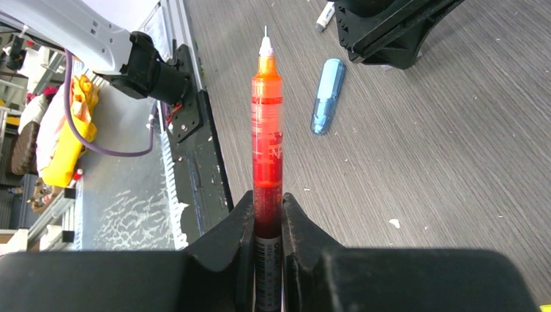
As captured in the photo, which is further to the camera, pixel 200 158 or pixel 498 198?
pixel 200 158

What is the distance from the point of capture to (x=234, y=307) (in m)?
0.066

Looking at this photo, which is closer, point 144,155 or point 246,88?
point 246,88

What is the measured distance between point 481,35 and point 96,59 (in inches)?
17.55

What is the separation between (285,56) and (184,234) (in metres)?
0.300

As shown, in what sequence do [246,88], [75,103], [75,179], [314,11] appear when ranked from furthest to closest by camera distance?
[75,179], [75,103], [246,88], [314,11]

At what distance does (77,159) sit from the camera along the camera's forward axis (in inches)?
31.43

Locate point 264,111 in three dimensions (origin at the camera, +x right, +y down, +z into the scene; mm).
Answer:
(-3, -13, 93)

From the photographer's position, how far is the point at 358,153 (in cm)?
33.2

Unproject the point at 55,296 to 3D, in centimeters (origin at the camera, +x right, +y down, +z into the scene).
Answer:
(-2.2, 1.4, 3.1)

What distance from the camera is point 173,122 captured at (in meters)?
0.563

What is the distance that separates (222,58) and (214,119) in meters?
0.106

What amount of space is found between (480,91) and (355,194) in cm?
14.4

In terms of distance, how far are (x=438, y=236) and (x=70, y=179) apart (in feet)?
2.802

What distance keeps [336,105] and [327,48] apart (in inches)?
3.16

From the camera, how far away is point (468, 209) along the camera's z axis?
258 millimetres

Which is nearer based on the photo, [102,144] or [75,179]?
[102,144]

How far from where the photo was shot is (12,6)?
322 mm

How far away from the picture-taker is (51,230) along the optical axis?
799 millimetres

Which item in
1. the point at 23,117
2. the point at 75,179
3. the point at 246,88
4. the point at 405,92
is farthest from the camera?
the point at 23,117

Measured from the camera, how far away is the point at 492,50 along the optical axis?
0.898ft

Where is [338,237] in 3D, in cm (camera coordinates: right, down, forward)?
(6.5, 8.4, 32.5)

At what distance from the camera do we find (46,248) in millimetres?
786
